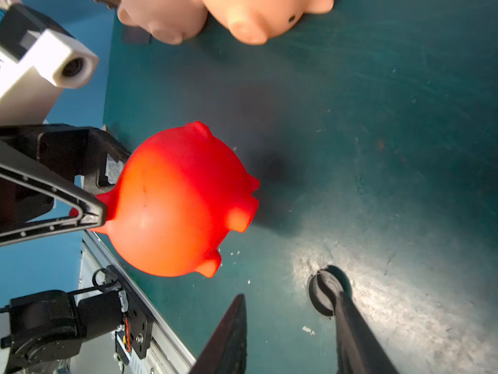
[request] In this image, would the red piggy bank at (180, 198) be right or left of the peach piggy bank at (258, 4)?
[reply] Left.
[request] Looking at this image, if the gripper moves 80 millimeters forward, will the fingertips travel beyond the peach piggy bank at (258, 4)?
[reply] Nope.
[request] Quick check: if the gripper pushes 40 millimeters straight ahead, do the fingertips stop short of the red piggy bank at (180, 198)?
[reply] Yep.
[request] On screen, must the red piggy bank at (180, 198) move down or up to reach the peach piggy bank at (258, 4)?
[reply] Up.
